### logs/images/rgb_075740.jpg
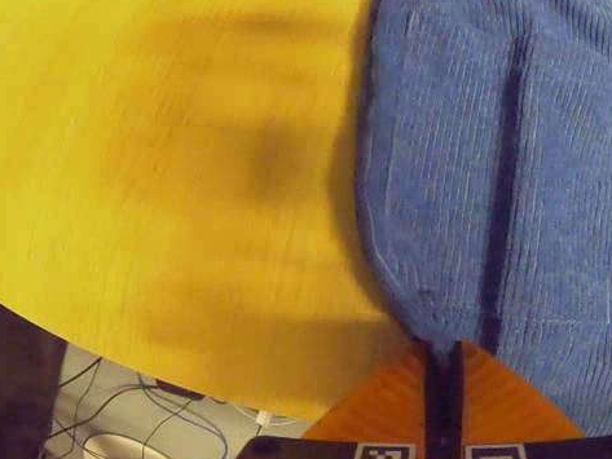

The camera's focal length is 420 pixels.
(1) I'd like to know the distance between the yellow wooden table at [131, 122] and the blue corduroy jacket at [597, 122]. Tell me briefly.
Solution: My estimate is 0.224 m.
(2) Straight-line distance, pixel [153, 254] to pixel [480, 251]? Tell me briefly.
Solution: They're about 0.141 m apart.
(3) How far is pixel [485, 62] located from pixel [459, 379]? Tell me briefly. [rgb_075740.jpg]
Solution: Around 0.147 m, point to point.
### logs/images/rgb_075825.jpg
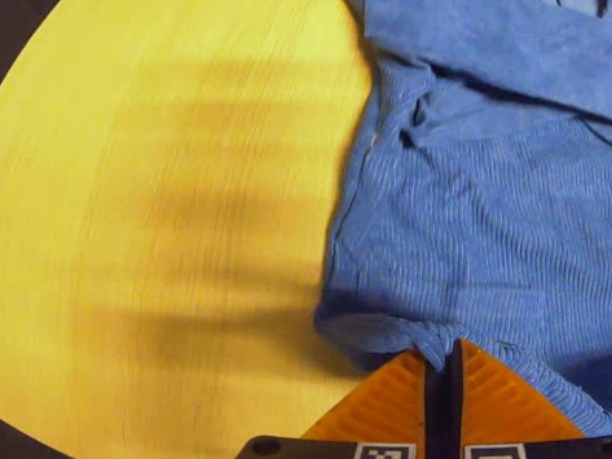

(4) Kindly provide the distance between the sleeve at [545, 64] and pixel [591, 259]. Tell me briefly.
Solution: My estimate is 0.164 m.
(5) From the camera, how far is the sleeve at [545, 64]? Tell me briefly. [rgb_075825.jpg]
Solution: The sleeve at [545, 64] sits about 0.236 m away.
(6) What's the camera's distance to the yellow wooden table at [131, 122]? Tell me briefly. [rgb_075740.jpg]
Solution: Looks like 0.194 m.
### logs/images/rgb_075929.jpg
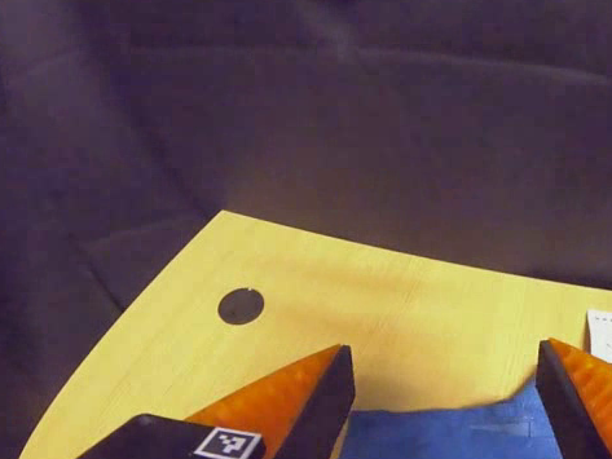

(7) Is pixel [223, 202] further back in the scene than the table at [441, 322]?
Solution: Yep.
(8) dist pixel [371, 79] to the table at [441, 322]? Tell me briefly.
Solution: It comes to 0.288 m.
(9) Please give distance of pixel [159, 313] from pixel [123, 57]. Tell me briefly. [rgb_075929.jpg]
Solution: Just about 0.383 m.
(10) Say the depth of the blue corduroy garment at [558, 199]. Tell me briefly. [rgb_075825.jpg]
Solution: That's 0.236 m.
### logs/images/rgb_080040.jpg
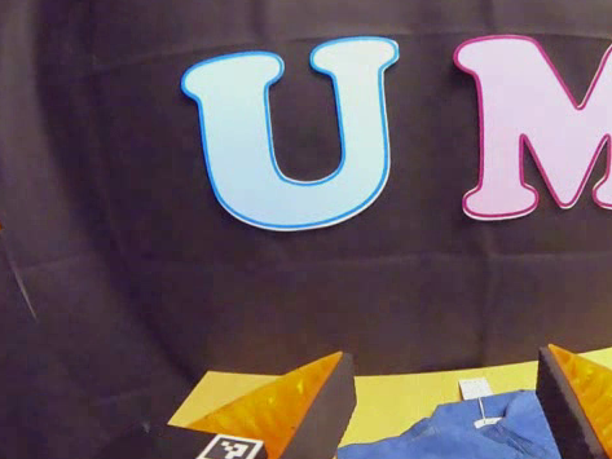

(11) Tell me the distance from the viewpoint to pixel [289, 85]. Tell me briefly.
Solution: Estimated at 0.607 m.
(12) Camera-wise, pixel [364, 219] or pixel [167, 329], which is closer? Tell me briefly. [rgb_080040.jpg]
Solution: That would be pixel [364, 219].
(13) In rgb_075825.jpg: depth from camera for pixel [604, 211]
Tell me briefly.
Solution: Depth: 0.228 m.
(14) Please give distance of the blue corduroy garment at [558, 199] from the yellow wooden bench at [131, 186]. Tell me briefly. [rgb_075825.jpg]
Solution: That's roughly 0.305 m.
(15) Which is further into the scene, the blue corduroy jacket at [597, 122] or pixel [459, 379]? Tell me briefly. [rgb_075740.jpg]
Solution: My answer is the blue corduroy jacket at [597, 122].
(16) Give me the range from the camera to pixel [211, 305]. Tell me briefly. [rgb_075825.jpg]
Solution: About 0.261 m.
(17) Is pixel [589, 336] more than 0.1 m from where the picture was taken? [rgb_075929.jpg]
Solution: Yep.
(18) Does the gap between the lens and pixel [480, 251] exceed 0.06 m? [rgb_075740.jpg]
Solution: Yep.
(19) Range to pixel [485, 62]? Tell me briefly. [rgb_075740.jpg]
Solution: Roughly 0.155 m from the viewpoint.
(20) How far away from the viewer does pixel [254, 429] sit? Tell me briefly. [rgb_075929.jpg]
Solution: Depth: 0.099 m.
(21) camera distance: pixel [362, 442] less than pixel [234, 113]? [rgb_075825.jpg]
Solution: Yep.
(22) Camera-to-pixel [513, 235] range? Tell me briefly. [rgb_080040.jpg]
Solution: 0.594 m, roughly.
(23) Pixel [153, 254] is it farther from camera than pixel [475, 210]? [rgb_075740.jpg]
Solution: Yep.
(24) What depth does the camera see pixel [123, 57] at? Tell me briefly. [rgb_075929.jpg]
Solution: Pixel [123, 57] sits about 0.492 m away.
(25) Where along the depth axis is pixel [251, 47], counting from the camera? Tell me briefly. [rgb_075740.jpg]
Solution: 0.187 m.
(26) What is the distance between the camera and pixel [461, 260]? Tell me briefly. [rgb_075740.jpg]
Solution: Looks like 0.147 m.
